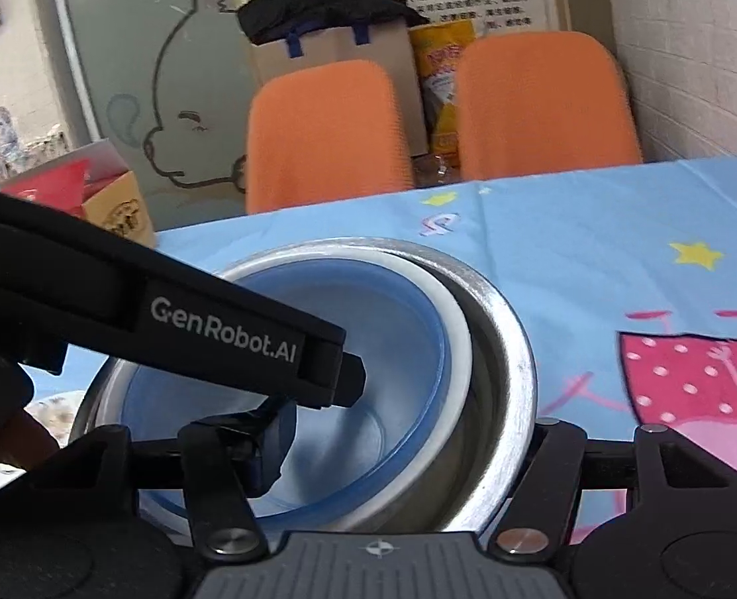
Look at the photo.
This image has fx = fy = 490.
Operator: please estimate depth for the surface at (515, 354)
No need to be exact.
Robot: 0.1 m.
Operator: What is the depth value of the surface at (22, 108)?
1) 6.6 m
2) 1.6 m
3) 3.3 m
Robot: 2)
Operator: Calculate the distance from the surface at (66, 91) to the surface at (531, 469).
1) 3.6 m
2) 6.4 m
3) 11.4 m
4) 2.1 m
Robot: 4)
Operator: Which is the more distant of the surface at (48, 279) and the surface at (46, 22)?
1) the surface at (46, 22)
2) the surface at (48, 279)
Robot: 1)
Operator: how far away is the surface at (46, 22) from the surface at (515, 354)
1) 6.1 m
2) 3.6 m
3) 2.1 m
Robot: 3)
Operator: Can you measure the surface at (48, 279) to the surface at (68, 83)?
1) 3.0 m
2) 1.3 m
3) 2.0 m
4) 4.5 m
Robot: 3)
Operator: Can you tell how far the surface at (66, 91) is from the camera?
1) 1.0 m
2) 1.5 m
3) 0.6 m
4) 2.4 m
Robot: 2)
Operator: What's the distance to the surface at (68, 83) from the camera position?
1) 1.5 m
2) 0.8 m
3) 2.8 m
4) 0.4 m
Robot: 1)
